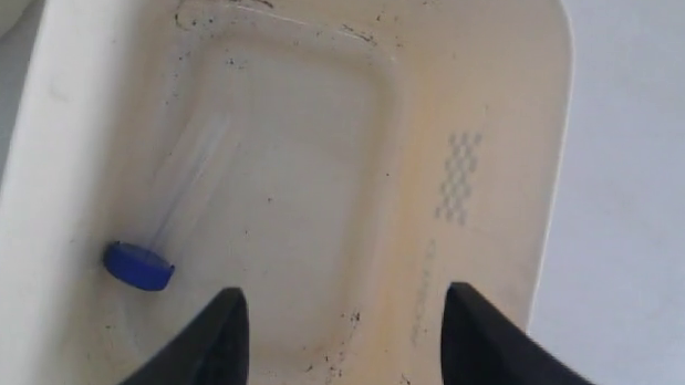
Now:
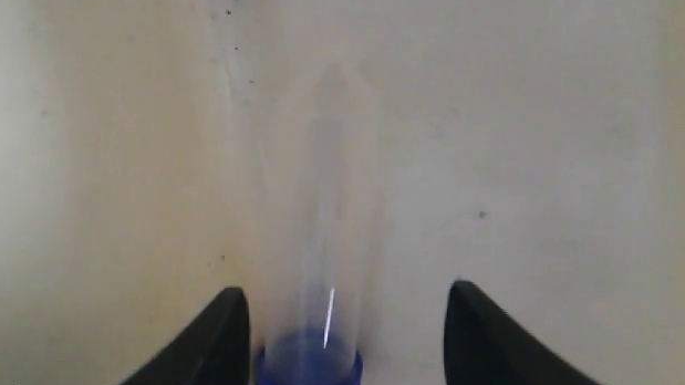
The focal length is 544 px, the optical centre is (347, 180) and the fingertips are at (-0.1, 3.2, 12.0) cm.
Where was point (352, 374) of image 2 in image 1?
[170, 269]
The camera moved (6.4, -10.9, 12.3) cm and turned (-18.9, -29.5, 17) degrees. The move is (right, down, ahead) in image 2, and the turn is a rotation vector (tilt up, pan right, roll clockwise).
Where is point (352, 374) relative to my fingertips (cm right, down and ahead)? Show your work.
Same point in image 1: (170, 269)
Lens distortion: small
With the camera's turn undone = (170, 269) rotated by (18.9, 29.5, -17) degrees = (462, 91)
Parallax in y = 91 − 374 = -283 px
Pixels from centre = 91 − 180 = -89 px
Depth = (focal length × move down − pixels from centre × move ahead) / parallax = (544 × (-10.9) − (-89) × 12.3) / (-283) = (-5929.6 − (-1094.7)) / (-283) = -4834.9 / (-283) = 17.1 cm
Right of the camera = (x − centre x) × depth / focal length = (352 − 347) × 17.1 / 544 = 0.2 cm
Down from the camera = (y − centre y) × depth / focal length = (374 − 180) × 17.1 / 544 = 6.1 cm
From the fingertips = (right, down, depth) − fingertips = (0.2, 6.1, 17.1) − (-0.1, 3.2, 12.0) = (0.3, 2.9, 5.1) cm
If I closed now, would that point be between the fingertips? no
